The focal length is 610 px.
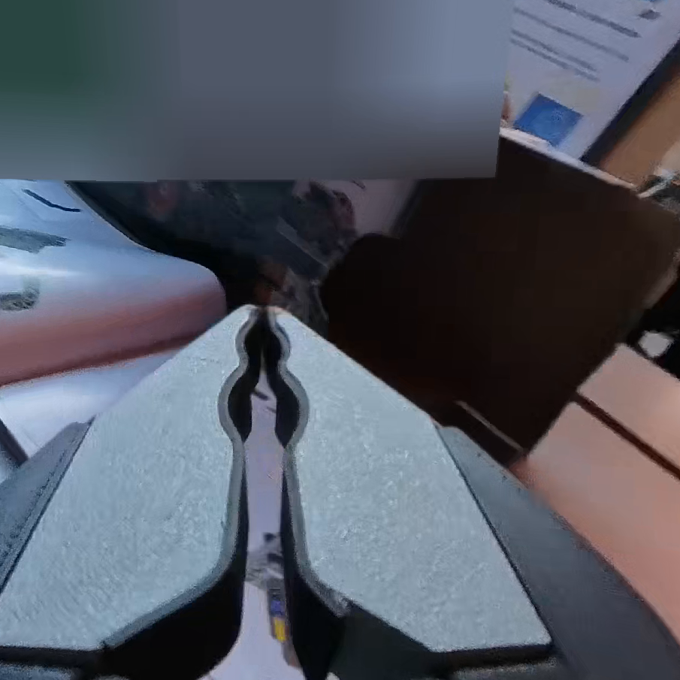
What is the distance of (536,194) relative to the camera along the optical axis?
0.260 metres

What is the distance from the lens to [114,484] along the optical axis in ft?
0.263

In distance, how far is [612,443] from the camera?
0.408 meters

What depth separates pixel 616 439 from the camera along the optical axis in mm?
417

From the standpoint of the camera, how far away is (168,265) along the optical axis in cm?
29.6

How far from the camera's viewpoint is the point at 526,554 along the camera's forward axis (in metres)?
0.077

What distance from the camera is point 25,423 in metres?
0.207

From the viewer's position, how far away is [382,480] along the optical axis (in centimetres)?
8.6

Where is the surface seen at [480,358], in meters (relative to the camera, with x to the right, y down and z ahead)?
(0.070, 0.010, 0.323)

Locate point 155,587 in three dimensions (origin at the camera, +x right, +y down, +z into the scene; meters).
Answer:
(-0.022, 0.029, 0.067)

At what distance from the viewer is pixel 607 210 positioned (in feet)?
0.882
